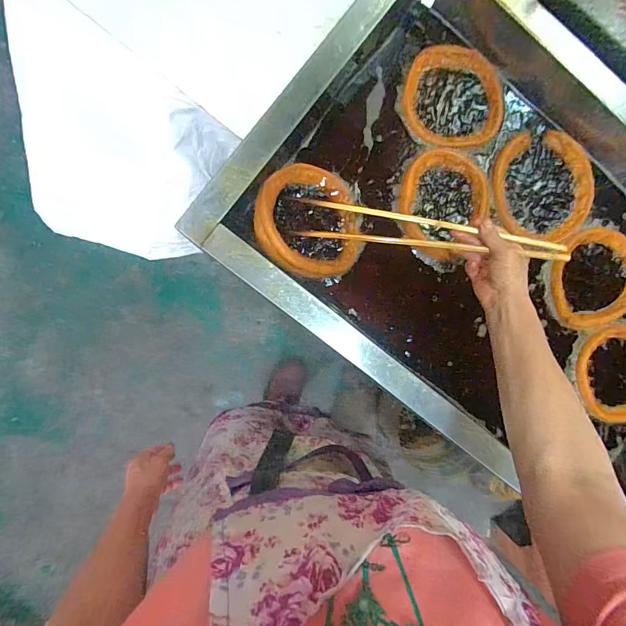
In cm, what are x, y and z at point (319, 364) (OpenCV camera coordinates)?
(2.5, 18.7, 134.7)

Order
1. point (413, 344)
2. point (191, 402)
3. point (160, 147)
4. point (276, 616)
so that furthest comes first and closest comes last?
point (191, 402)
point (160, 147)
point (413, 344)
point (276, 616)

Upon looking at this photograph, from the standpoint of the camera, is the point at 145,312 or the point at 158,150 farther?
the point at 145,312

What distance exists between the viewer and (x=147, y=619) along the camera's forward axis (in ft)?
0.728

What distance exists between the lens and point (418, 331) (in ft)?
2.045

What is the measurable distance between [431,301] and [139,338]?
1.065m

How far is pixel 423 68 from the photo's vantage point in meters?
0.616

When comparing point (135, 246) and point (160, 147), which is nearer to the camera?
point (160, 147)

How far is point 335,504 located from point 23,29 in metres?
0.837

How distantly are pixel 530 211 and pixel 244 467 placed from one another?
60.5cm

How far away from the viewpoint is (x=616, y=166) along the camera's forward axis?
24.42 inches

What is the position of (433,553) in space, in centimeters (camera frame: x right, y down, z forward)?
(8.0, 16.0, 24.0)

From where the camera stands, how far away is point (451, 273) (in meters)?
0.603

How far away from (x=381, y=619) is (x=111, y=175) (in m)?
0.888

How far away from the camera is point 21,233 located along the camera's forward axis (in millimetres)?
1320

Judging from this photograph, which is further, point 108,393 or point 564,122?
point 108,393

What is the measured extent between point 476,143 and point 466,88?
89 mm

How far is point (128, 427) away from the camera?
52.35 inches

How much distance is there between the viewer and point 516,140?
2.040 ft

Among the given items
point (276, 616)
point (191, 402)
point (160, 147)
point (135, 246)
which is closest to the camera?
point (276, 616)

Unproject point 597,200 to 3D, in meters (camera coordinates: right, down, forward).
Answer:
(0.516, -0.203, 0.659)

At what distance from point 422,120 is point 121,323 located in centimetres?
114.1

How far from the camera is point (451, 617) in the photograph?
0.656ft
